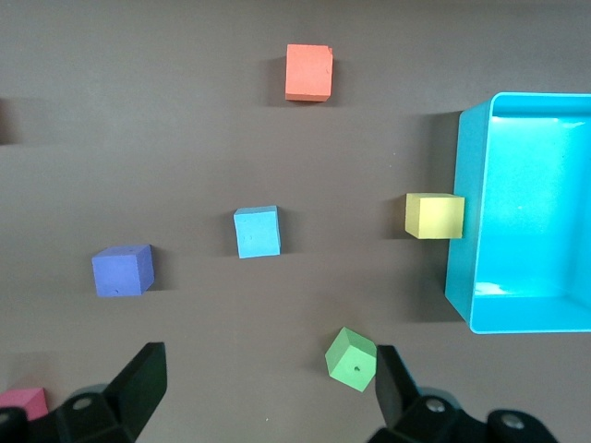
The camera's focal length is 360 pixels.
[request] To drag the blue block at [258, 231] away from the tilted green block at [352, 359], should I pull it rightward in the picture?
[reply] no
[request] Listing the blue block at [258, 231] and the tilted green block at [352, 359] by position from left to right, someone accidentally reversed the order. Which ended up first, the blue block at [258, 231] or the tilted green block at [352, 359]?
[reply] the tilted green block
